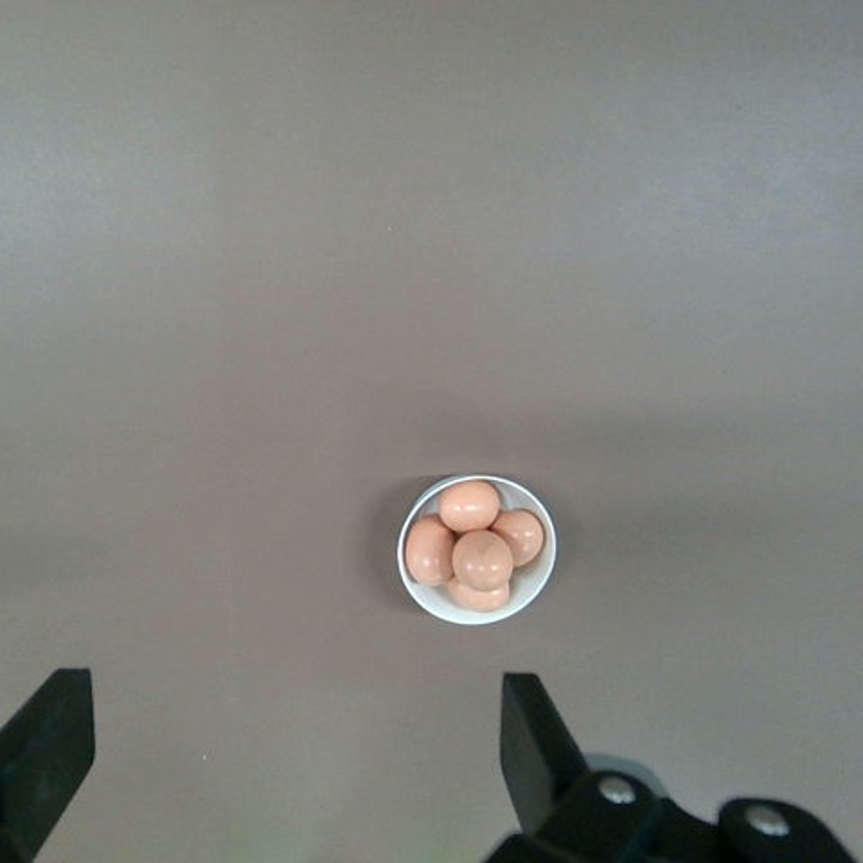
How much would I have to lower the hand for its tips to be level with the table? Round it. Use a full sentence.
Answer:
To bring its tips level with the table, the hand must descend 0.38 metres.
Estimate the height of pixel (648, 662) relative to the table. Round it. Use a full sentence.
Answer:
Pixel (648, 662) is 0.00 metres above the table.
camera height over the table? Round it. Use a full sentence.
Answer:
The camera is 0.53 metres above the table.
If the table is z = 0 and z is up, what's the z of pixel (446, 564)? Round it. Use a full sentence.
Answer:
Measured up from the table, pixel (446, 564) is at 0.05 metres.
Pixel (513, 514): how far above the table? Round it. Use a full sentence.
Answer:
Measured up from the table, pixel (513, 514) is at 0.03 metres.
